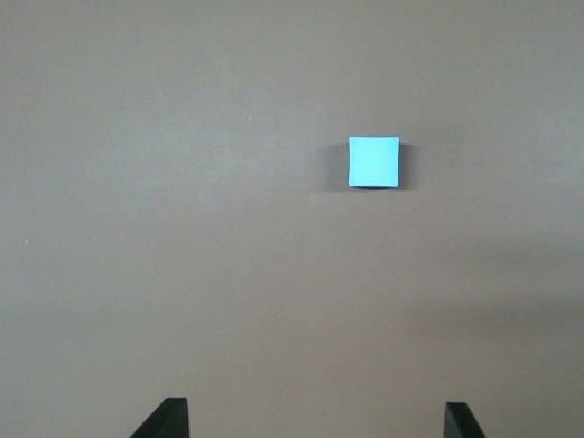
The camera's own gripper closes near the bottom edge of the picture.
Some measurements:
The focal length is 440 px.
would 90 cm of forward travel leave the gripper short of the blue block
Reply YES or NO.
NO
Across and up/down, how far is the blue block from where the TCP is pointing? I need it in cm.
right 4.3 cm, up 16.2 cm
